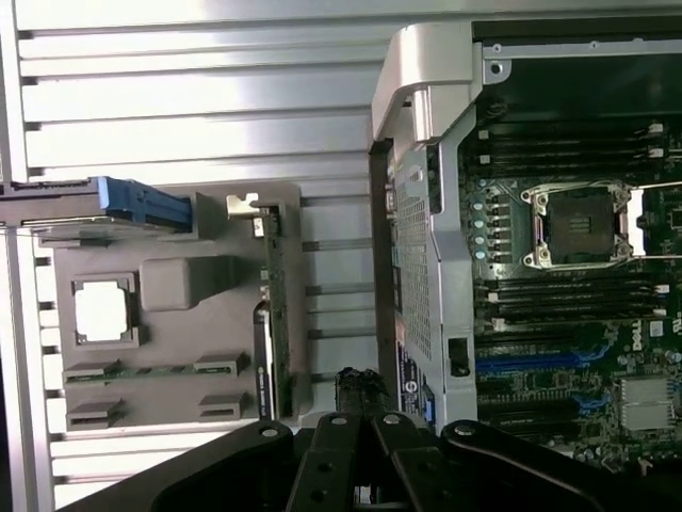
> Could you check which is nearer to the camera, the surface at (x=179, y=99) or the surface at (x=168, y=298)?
the surface at (x=168, y=298)
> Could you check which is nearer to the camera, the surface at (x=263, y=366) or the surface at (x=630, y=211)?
the surface at (x=263, y=366)
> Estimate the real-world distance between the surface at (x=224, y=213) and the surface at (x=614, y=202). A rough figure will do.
around 34 cm
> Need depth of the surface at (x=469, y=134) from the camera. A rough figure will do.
around 35 cm
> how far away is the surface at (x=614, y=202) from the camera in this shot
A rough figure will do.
around 36 cm
